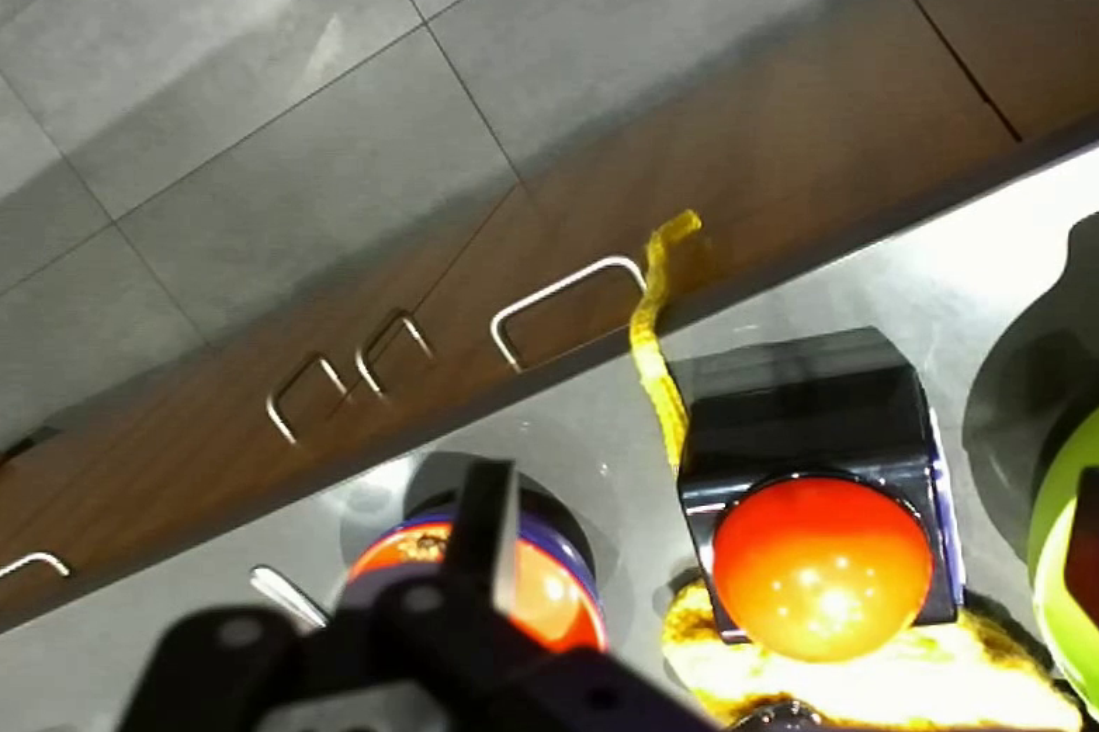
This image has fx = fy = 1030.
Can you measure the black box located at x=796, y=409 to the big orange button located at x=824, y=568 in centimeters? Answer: 9.0 cm
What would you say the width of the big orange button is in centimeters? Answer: 9.2 cm
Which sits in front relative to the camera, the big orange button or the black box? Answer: the big orange button
